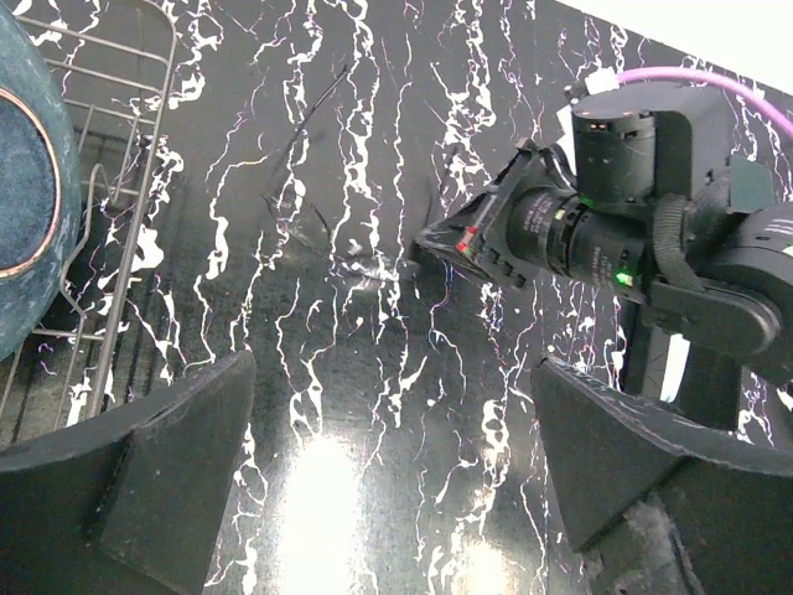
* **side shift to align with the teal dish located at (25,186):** 201mm left.
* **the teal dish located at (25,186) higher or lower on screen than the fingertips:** Higher.
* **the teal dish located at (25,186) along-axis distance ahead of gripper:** 132mm.
